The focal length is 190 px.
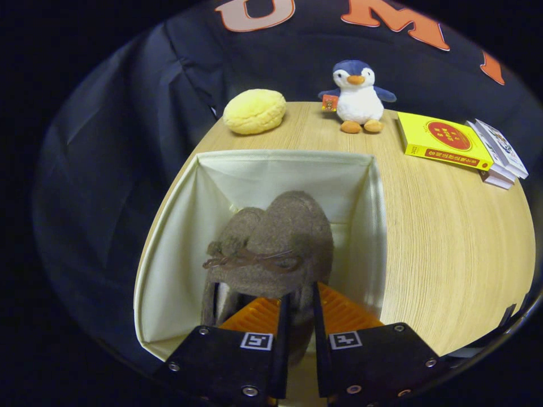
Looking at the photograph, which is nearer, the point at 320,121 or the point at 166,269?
the point at 166,269

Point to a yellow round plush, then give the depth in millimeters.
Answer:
(254, 111), 390 millimeters

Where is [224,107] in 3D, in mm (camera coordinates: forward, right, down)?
(774, -246, -536)

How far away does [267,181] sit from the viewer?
223 mm

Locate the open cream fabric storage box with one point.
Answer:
(176, 249)

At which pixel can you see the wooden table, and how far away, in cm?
(442, 237), 22.2 cm

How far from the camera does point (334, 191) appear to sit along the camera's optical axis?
20.4 cm

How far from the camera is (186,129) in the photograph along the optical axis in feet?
2.50

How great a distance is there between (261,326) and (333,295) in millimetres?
56

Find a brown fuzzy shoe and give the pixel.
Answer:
[281,237]

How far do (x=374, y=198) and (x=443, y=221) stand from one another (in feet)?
0.85

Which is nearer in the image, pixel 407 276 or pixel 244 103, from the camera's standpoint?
pixel 407 276

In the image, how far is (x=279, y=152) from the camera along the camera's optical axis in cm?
18.2

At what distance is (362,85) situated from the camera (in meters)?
0.30

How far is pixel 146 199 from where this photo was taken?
745 mm

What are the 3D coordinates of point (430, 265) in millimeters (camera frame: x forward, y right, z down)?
(206, 259, 119)

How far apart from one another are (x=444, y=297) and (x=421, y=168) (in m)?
0.31

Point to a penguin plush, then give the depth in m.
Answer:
(358, 96), 0.329 m

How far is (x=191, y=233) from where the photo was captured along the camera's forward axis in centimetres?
22.2

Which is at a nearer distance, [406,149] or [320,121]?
[406,149]

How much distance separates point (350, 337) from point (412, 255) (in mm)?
263

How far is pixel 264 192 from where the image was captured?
24.5cm

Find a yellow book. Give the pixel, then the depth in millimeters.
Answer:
(445, 141), 269 millimeters
